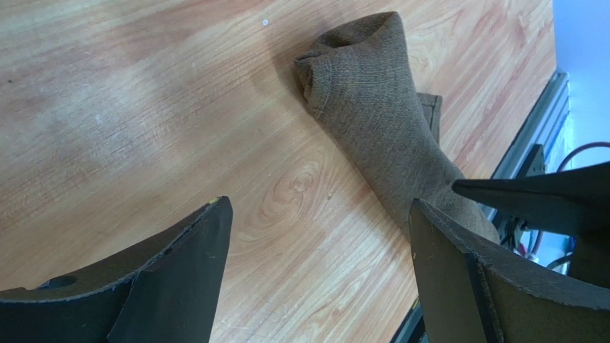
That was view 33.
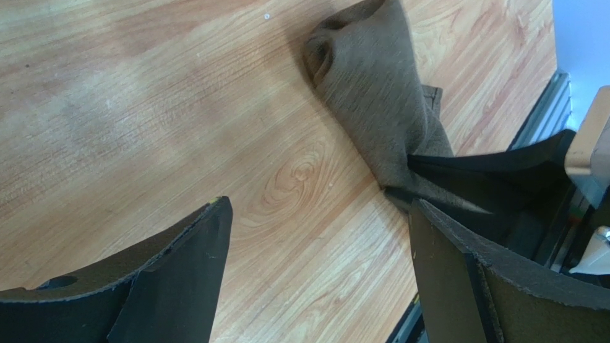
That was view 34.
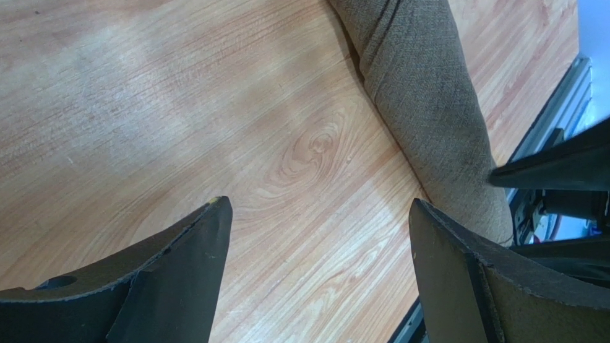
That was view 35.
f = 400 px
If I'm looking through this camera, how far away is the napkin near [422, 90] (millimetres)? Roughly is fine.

238 millimeters

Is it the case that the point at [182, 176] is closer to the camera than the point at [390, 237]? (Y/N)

Y

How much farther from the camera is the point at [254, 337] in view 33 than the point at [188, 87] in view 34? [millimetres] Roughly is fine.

35 millimeters

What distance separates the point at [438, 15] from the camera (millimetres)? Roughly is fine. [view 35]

226 millimeters

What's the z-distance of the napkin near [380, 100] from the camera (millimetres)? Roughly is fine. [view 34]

243 millimeters

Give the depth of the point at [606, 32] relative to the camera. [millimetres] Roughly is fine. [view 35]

591 millimeters

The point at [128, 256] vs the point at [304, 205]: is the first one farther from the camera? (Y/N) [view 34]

N

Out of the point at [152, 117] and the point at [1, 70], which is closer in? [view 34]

the point at [1, 70]

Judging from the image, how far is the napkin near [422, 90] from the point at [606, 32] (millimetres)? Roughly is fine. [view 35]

558 millimeters

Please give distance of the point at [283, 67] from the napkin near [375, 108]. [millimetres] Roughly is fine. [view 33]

57 millimeters

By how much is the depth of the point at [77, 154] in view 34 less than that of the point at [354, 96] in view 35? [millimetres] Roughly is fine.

88 millimeters

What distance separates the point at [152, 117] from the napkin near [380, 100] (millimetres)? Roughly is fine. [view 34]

135 millimeters

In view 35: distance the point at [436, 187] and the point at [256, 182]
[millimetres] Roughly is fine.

147 millimeters

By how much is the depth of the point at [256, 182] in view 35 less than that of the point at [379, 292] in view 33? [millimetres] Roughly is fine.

100 millimeters

